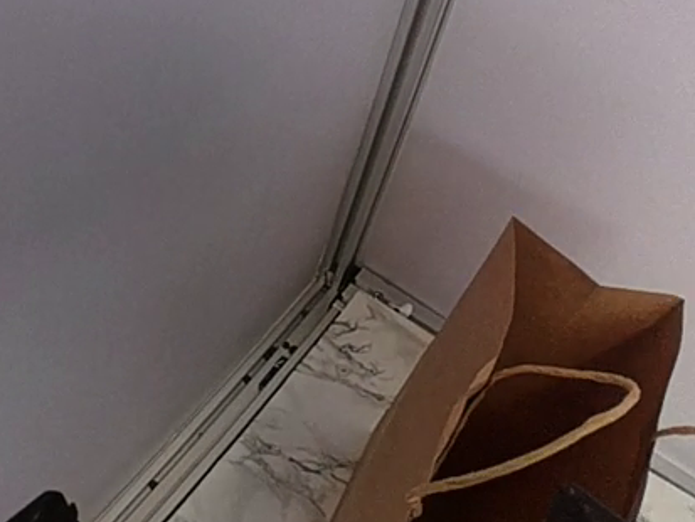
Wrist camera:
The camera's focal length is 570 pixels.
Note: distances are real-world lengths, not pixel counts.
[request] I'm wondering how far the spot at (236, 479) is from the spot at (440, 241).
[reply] 31.0 cm
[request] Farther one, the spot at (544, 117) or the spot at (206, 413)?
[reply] the spot at (206, 413)
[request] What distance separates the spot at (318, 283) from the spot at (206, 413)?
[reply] 21.2 cm
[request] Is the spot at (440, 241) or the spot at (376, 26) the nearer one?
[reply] the spot at (376, 26)
